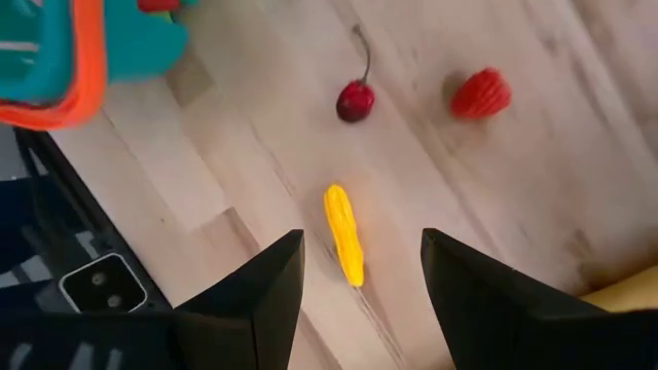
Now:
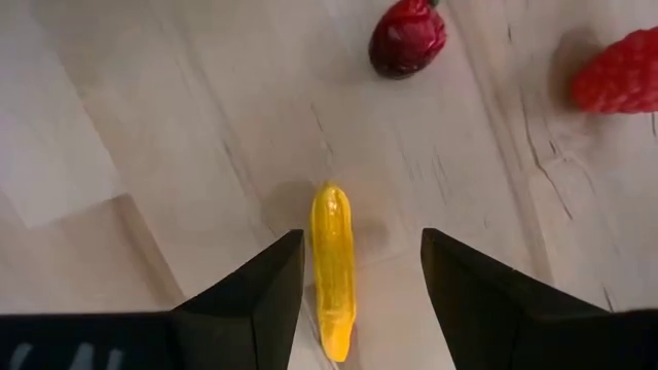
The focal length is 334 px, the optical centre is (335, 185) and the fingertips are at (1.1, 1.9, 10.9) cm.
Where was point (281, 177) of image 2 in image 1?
[308, 186]
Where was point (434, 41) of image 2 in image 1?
[370, 101]
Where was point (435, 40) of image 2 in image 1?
[370, 100]
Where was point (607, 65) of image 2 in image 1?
[469, 94]
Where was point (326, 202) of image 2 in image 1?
[331, 198]
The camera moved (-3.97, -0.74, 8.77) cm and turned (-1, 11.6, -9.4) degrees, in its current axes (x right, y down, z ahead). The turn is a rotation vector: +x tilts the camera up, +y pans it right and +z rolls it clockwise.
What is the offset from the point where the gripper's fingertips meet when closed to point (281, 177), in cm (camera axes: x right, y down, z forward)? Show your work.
Match in image 1: (308, 186)
Lens distortion: small
Without the rotation = (308, 186) rotated by (1, -11.6, 9.4) degrees = (239, 170)
Parallax in x = 239 - 281 = -42 px
Pixels from centre = 239 - 335 = -96 px
Depth = (focal length * move right - pixels from centre * move ahead) / parallax = (334 * (-3.97) - (-96) * 8.77) / (-42) = (-1325.98 - (-841.92)) / (-42) = -484.06 / (-42) = 11.5 cm
Right of the camera = (x - centre x) * depth / focal length = (281 - 335) * 11.5 / 334 = -1.9 cm
Down from the camera = (y - centre y) * depth / focal length = (177 - 185) * 11.5 / 334 = -0.3 cm
Offset = (right, down, depth) - fingertips = (-1.9, -0.3, 11.5) - (1.1, 1.9, 10.9) = (-3.0, -2.2, 0.6) cm
If I closed now, would that point be between the fingertips? maybe
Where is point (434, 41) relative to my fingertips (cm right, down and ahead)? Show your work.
Match in image 1: (370, 101)
Lens distortion: small
Without the rotation = (370, 101) rotated by (1, -11.6, 9.4) degrees = (316, 97)
Parallax in x = 316 - 434 = -118 px
Pixels from centre = 316 - 335 = -19 px
Depth = (focal length * move right - pixels from centre * move ahead) / parallax = (334 * (-3.97) - (-19) * 8.77) / (-118) = (-1325.98 - (-166.63)) / (-118) = -1159.35 / (-118) = 9.8 cm
Right of the camera = (x - centre x) * depth / focal length = (434 - 335) * 9.8 / 334 = 2.9 cm
Down from the camera = (y - centre y) * depth / focal length = (41 - 185) * 9.8 / 334 = -4.2 cm
Offset = (right, down, depth) - fingertips = (2.9, -4.2, 9.8) - (1.1, 1.9, 10.9) = (1.8, -6.1, -1.1) cm
If I closed now, would that point be between the fingertips? no
